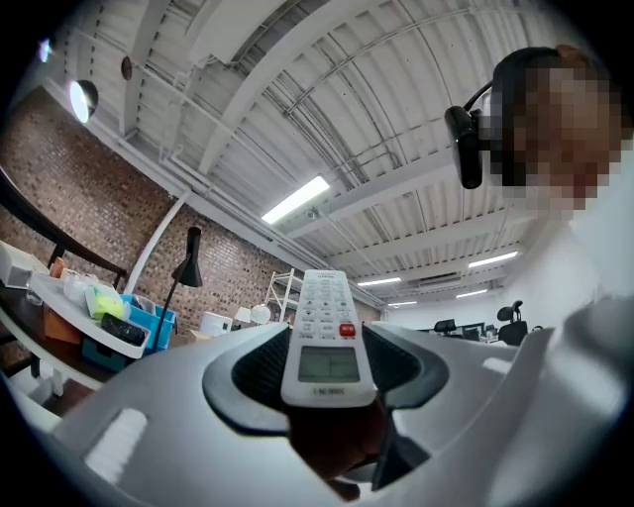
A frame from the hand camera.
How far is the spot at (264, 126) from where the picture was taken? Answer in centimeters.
148
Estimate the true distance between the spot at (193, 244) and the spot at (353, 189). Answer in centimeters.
213
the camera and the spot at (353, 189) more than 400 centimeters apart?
no
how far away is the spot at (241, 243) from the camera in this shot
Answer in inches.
103
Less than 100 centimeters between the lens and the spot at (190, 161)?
no
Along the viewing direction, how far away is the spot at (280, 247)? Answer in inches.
130
